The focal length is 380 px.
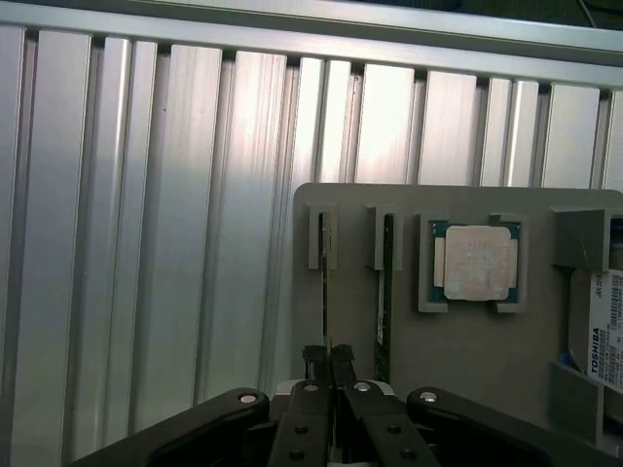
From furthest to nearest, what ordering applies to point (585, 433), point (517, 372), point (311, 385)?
point (517, 372) → point (585, 433) → point (311, 385)

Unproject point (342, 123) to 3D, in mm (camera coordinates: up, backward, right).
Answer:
(72, -238, 20)

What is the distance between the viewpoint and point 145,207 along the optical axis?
9.30 inches

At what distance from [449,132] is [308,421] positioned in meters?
0.21

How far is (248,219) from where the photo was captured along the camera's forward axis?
0.780 feet

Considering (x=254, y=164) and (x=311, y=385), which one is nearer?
(x=311, y=385)

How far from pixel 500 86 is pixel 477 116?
2.3cm

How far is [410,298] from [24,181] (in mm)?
250

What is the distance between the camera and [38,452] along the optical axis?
0.776ft

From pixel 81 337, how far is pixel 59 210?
80mm

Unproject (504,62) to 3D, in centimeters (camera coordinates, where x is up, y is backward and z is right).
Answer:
(11.1, -23.9, 12.3)

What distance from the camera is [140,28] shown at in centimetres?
23.2

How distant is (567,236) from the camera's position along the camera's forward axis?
22.3 centimetres

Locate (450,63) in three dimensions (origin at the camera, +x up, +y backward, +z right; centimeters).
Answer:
(11.0, -23.9, 8.8)

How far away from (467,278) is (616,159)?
131 mm

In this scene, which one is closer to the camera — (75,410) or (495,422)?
(495,422)

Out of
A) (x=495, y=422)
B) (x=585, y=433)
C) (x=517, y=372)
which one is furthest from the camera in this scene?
(x=517, y=372)

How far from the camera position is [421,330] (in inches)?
9.12

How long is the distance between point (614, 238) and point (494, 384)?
4.22 inches

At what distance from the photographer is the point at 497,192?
0.23 metres

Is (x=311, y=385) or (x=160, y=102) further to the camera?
(x=160, y=102)

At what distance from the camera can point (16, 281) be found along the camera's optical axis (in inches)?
9.22

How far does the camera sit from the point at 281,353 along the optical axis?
239 mm
